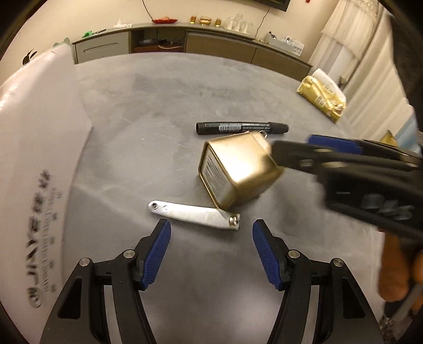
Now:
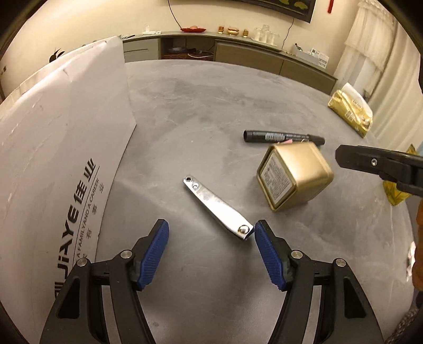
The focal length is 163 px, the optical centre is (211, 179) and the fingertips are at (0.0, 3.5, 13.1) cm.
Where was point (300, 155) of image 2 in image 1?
[241, 151]
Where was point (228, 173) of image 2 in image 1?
[177, 170]
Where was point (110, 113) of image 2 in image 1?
[61, 123]
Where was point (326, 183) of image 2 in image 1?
[275, 177]
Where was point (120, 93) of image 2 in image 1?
[73, 100]
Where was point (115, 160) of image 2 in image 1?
[71, 167]
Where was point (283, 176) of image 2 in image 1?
[220, 175]
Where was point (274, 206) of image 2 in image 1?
[219, 205]
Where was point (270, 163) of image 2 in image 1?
[208, 161]
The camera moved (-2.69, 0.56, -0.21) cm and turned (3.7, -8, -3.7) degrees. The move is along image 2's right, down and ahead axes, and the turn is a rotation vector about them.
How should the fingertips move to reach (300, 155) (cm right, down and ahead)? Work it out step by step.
In image 1: (241, 151)
Lens distortion: too large to triangulate
Estimated depth ~ 12.0 cm
Right of the camera ~ 7.5 cm
Down from the camera ~ -2.0 cm
Offset = (right, down, depth) - fingertips = (7.5, -2.0, 12.0) - (0.0, 3.5, 13.1) = (7.5, -5.5, -1.1) cm
Between the fingers? no
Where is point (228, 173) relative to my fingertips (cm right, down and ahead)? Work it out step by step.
In image 1: (177, 170)
Lens distortion: small
With the camera's turn undone = (177, 170) rotated by (-3.7, 8, 3.7) degrees = (201, 179)
Shift in x = 201 - 228 = -27 px
Pixels from centre = 201 - 211 = -10 px
Depth = (focal length * move right - pixels from centre * move ahead) / shift = (163 * (-2.69) - (-10) * (-0.21)) / (-27) = (-438.47 - 2.1) / (-27) = -440.57 / (-27) = 16.3 cm
Right of the camera = (x - centre x) * depth / focal length = (228 - 211) * 16.3 / 163 = 1.7 cm
Down from the camera = (y - centre y) * depth / focal length = (173 - 179) * 16.3 / 163 = -0.6 cm
Offset = (right, down, depth) - fingertips = (1.7, -0.6, 16.3) - (0.0, 3.5, 13.1) = (1.7, -4.1, 3.2) cm
Between the fingers? no
